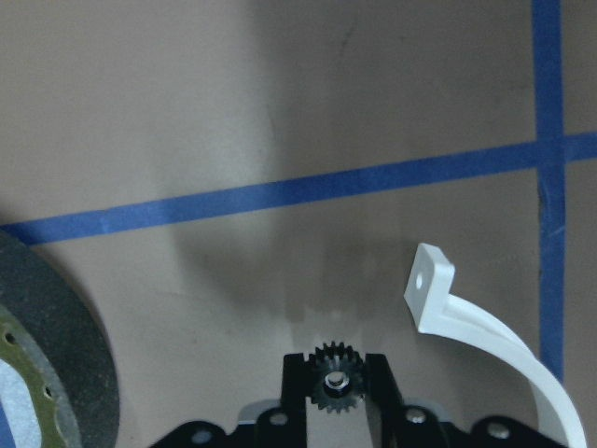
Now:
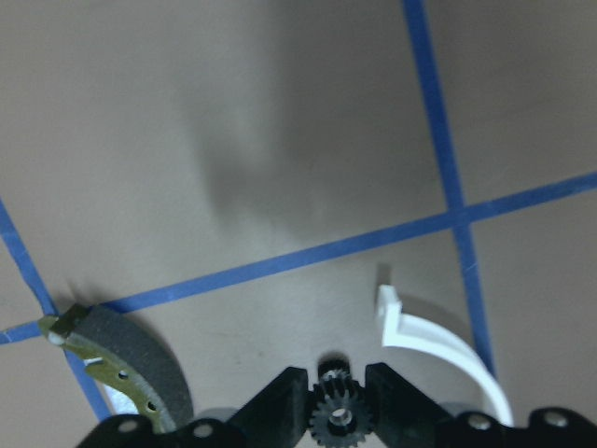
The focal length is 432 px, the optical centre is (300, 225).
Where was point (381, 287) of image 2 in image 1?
[423, 247]
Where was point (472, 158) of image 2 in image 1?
[583, 59]
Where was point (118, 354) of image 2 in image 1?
out of view
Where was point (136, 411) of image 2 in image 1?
[29, 396]
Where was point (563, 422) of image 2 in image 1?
on the gripper
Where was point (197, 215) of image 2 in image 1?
[156, 99]
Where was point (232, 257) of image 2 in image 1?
[204, 174]
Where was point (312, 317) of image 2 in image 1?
[313, 284]
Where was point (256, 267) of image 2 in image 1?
[239, 195]
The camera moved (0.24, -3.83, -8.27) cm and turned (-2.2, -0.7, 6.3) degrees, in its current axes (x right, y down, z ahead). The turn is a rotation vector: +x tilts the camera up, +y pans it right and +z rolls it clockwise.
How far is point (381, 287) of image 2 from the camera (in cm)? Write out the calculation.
In image 1: (423, 247)
Lens distortion: small
Without the rotation = (423, 247) rotated by (2.2, 0.7, -6.3) degrees = (429, 217)
Disparity in y = 217 - 287 = -70 px
Pixels from centre = 217 - 225 = -8 px
Depth = (focal length × move down - pixels from centre × move ahead) / disparity = (432 × (-3.83) - (-8) × (-8.27)) / (-70) = (-1654.56 - 66.16) / (-70) = -1720.72 / (-70) = 24.6 cm
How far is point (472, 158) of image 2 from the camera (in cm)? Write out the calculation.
In image 1: (583, 59)
Lens distortion: small
Without the rotation = (583, 59) rotated by (2.2, 0.7, -6.3) degrees = (574, 7)
Disparity in y = 7 - 158 = -151 px
Pixels from centre = 7 - 225 = -218 px
Depth = (focal length × move down - pixels from centre × move ahead) / disparity = (432 × (-3.83) - (-218) × (-8.27)) / (-151) = (-1654.56 - 1802.86) / (-151) = -3457.42 / (-151) = 22.9 cm
